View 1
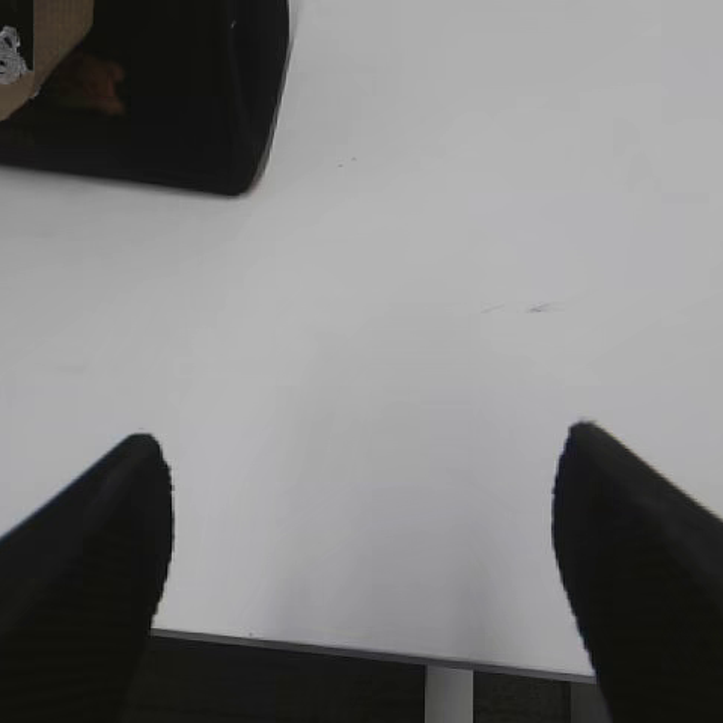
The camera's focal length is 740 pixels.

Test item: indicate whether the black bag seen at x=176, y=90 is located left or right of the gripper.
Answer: Left
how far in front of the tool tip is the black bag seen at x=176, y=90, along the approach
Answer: 27.4 centimetres
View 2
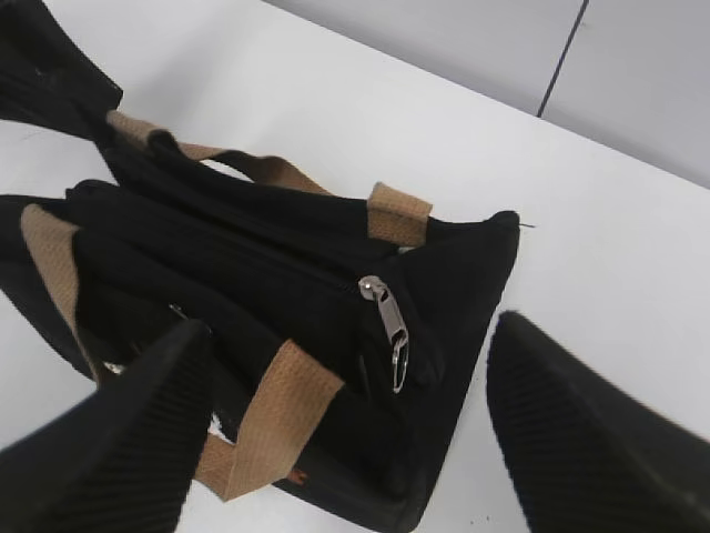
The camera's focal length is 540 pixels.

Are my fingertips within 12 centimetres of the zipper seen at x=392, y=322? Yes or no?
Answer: Yes
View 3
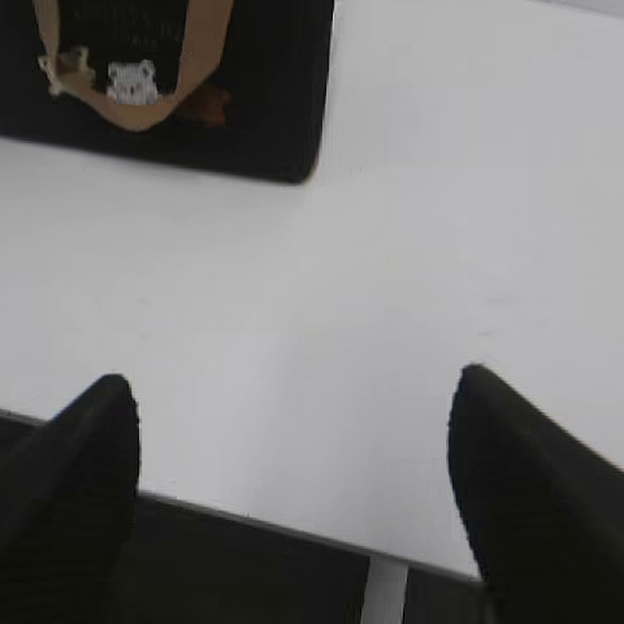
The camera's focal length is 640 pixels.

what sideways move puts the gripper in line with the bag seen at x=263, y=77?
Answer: Left: 1.6 centimetres
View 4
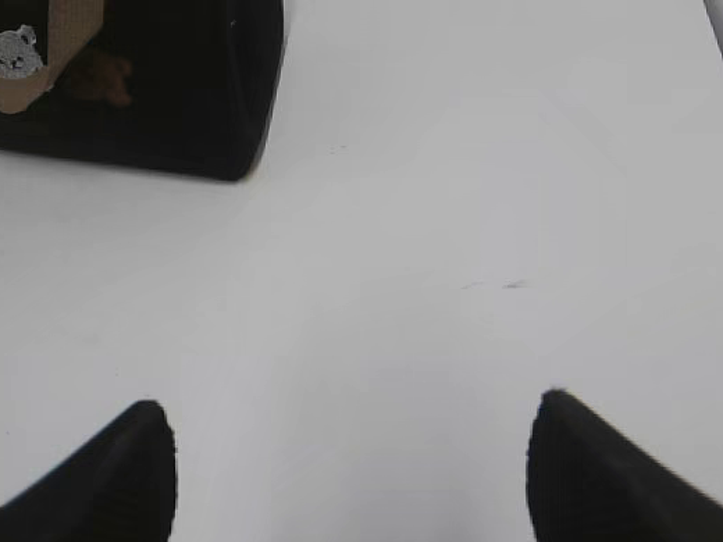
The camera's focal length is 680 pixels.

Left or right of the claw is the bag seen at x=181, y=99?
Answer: Left
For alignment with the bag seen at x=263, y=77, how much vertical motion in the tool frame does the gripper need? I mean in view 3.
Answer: Up: 2.9 centimetres
